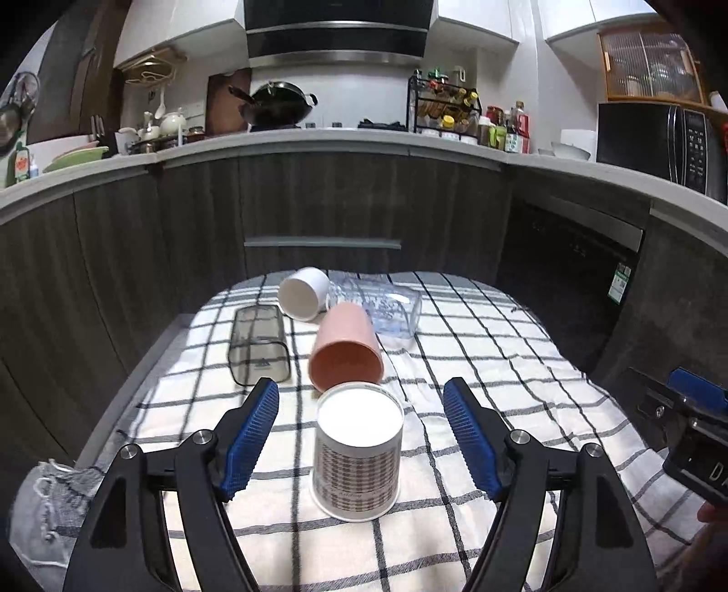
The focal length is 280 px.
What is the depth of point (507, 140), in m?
0.864
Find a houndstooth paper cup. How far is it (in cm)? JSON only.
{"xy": [358, 453], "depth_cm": 13.6}
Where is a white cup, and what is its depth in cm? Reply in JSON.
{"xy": [304, 294], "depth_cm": 39.3}
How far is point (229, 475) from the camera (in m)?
0.062
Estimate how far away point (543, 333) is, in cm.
41.0
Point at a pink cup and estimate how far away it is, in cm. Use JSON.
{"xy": [346, 353], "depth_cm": 27.5}
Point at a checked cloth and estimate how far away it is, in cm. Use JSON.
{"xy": [478, 346], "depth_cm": 37.6}
